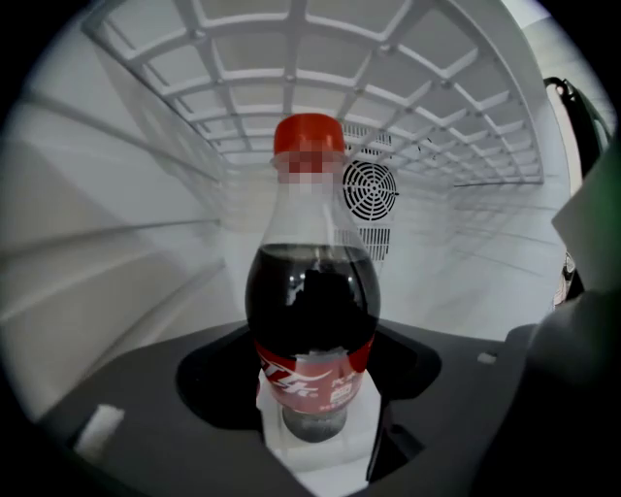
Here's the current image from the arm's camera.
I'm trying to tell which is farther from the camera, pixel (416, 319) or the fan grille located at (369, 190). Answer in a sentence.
Pixel (416, 319) lies farther out.
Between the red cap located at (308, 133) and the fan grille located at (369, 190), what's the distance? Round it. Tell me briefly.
Somewhere around 11 cm.
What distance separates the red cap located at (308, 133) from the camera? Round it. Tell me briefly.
Looks like 7 cm.
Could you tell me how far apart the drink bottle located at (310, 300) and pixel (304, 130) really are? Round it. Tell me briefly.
~10 cm
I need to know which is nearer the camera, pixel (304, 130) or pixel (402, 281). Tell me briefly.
Looks like pixel (304, 130).
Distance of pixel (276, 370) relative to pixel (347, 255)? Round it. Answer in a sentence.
The distance is about 9 cm.
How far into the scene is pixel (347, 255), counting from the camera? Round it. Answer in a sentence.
Pixel (347, 255) sits about 8 cm away.
